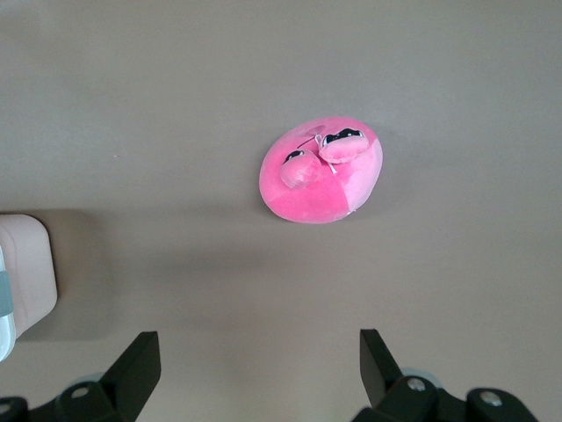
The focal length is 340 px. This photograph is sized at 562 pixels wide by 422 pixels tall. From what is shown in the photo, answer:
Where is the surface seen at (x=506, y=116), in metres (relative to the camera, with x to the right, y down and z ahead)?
(0.363, -0.156, 0.547)

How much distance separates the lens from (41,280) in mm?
579

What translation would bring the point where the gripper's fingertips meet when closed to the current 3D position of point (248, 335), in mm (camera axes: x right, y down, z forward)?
(-55, 170, 469)

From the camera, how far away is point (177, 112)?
1.887ft

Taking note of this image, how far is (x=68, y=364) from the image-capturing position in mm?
664

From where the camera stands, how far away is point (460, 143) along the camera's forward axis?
1.830 ft

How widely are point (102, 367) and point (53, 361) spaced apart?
0.101 m

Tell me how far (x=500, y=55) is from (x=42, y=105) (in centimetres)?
76.7

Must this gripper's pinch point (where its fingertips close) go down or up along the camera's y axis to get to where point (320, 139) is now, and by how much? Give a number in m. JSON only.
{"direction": "up", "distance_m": 0.150}

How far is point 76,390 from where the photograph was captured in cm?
10.0

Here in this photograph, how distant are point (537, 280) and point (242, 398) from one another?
58.0cm

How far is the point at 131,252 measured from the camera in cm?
62.0

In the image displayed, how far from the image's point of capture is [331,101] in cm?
55.8

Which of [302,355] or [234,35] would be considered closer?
[234,35]

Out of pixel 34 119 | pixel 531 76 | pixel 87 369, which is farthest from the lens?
pixel 87 369

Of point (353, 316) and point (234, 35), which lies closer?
point (234, 35)

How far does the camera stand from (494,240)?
0.580 metres

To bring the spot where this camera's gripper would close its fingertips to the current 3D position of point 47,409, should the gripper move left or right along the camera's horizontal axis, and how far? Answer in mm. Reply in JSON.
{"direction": "left", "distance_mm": 64}

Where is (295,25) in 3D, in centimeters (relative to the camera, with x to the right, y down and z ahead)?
(2.0, -30.1, 54.3)

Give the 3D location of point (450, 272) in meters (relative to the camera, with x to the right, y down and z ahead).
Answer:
(0.293, 0.106, 0.593)

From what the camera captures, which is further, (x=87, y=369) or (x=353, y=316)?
(x=87, y=369)

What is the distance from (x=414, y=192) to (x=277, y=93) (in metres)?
0.283

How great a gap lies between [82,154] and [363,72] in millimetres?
504

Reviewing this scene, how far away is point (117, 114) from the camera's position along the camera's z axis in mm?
581

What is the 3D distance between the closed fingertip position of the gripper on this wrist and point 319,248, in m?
0.442

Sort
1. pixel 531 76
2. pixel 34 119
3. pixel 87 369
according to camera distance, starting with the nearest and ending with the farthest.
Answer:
pixel 531 76
pixel 34 119
pixel 87 369

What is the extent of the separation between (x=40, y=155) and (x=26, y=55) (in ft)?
0.547
